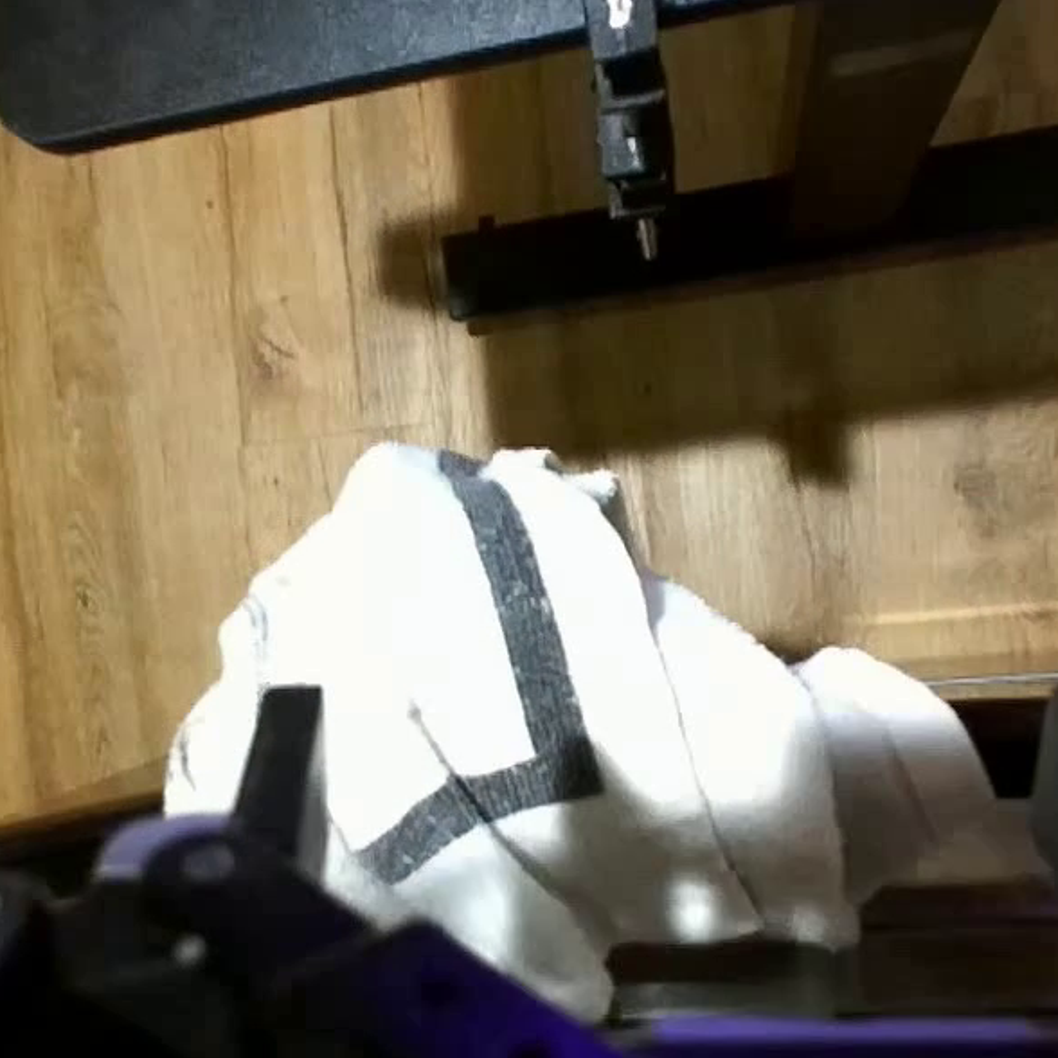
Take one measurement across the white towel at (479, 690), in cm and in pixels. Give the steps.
Physical size: about 15.7 cm
Edge pixels: (259, 576), (870, 892)
Size in the image = sqrt((870 - 259)^2 + (892 - 576)^2) = 688 px
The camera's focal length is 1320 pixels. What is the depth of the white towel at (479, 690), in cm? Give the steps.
Distance from the camera = focal length * physical size / size in the image = 1320 * 15.7 / 688 = 30.1 cm
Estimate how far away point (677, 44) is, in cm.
110.5
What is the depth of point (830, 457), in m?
1.108
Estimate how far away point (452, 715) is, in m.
0.278
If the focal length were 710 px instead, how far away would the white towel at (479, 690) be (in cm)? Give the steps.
Distance from the camera = focal length * physical size / size in the image = 710 * 15.7 / 688 = 16.2 cm
